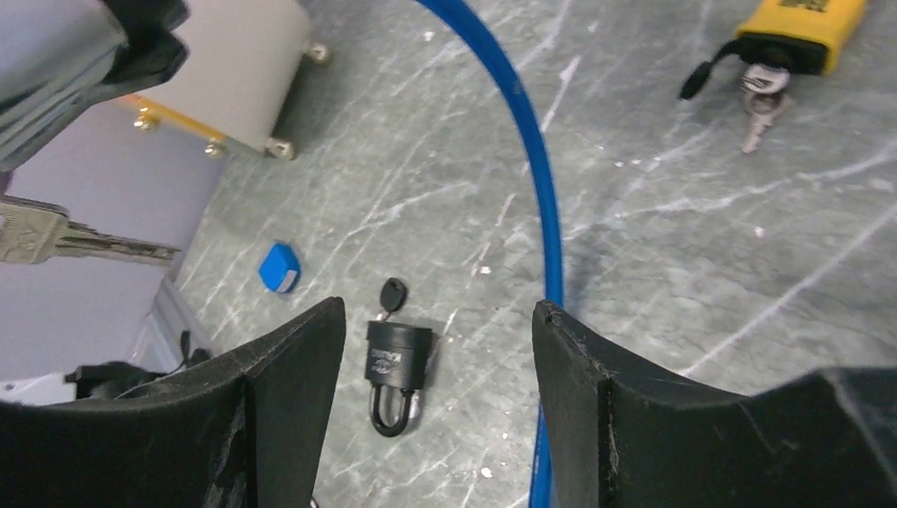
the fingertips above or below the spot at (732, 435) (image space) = above
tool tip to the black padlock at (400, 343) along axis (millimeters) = 92
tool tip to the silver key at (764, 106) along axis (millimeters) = 149
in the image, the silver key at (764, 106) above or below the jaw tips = above
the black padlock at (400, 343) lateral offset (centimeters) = 3.8 left
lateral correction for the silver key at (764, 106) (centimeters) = 18.0 right
